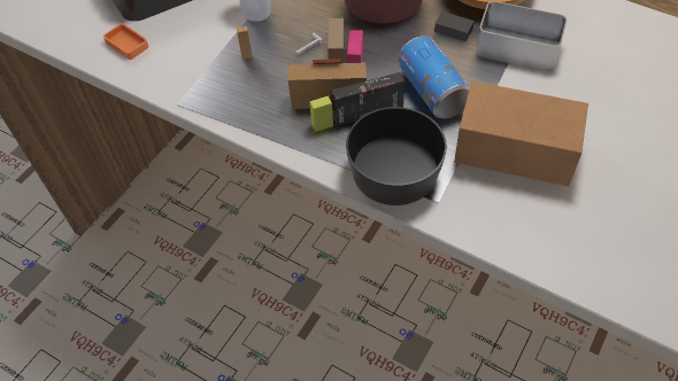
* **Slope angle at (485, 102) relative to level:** 0 degrees
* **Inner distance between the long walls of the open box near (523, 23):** 7 centimeters
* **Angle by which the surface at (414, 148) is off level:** 1 degree
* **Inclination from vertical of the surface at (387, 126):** 9 degrees
